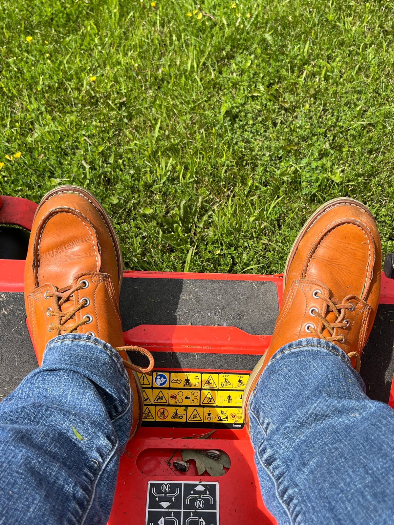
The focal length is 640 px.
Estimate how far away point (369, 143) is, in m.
0.88
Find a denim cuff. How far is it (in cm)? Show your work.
Location: (92, 367)
Edges: (54, 338), (130, 399)
Apparent size = √((130 − 54)² + (399 − 338)²) = 97 px
Actual size ≈ 9.5 cm
Distance from the camera = focal length × actual size / apparent size = 640 × 9.5 / 97 = 62.7 cm
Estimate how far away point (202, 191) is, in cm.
85.8
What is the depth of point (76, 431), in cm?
55.4
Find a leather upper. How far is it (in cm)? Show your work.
Location: (329, 284)
Edges: (247, 424), (361, 203)
Apparent size = √((361 − 247)² + (424 − 203)²) = 249 px
Actual size ≈ 27.6 cm
Distance from the camera = focal length × actual size / apparent size = 640 × 27.6 / 249 = 70.9 cm
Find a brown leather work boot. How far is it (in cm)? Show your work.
Location: (77, 278)
Edges: (52, 190), (132, 433)
Apparent size = √((132 − 52)² + (433 − 190)²) = 256 px
Actual size ≈ 28.2 cm
Distance from the camera = focal length × actual size / apparent size = 640 × 28.2 / 256 = 70.5 cm
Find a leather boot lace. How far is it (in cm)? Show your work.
Location: (85, 320)
Edges: (45, 292), (151, 370)
Apparent size = √((151 − 45)² + (370 − 292)²) = 132 px
Actual size ≈ 13.8 cm
Distance from the camera = focal length × actual size / apparent size = 640 × 13.8 / 132 = 66.9 cm
